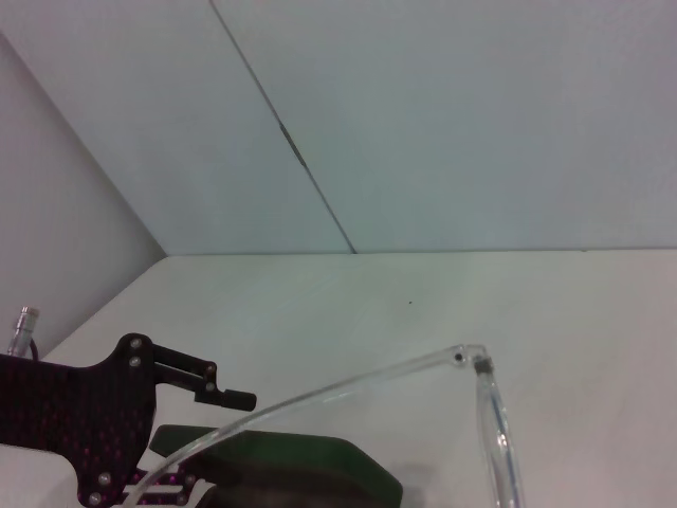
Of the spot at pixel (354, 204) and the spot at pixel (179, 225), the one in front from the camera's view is the spot at pixel (354, 204).
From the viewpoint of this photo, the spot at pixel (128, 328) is 78 cm away.
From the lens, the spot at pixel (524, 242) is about 54 cm away.
